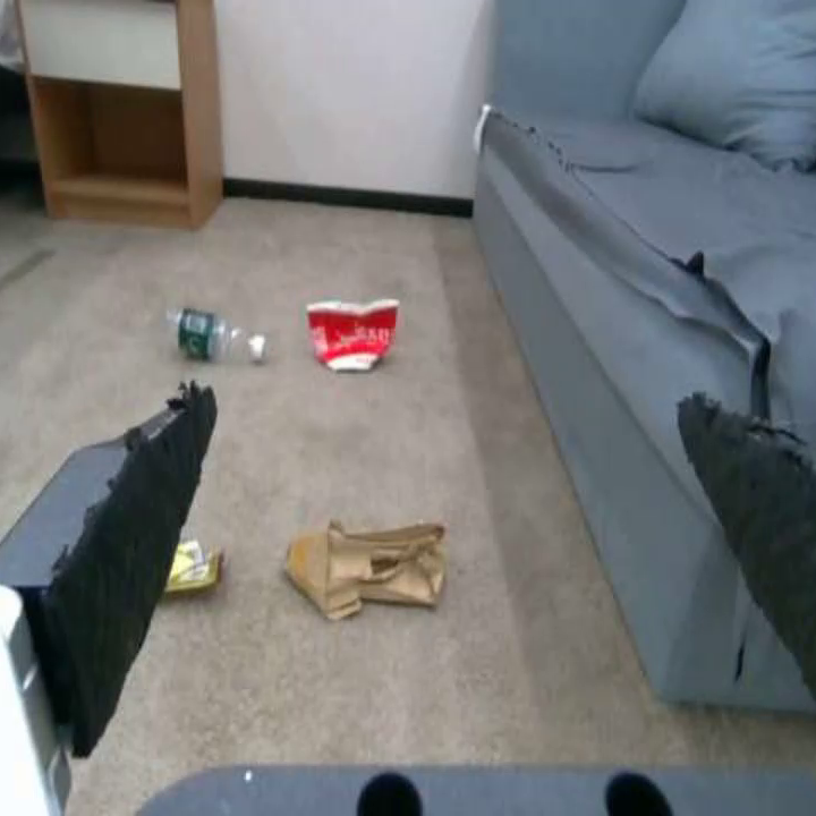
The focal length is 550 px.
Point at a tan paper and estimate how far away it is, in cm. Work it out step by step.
Pixel: (340, 568)
Endpoints: (287, 570), (443, 570)
Size in the image = 443 - 287 = 156 px
Physical size: about 17.4 cm
Depth = focal length * physical size / size in the image = 550 * 17.4 / 156 = 61.3 cm
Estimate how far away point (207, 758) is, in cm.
47.2
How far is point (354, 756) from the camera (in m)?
0.48
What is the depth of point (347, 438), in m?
0.85
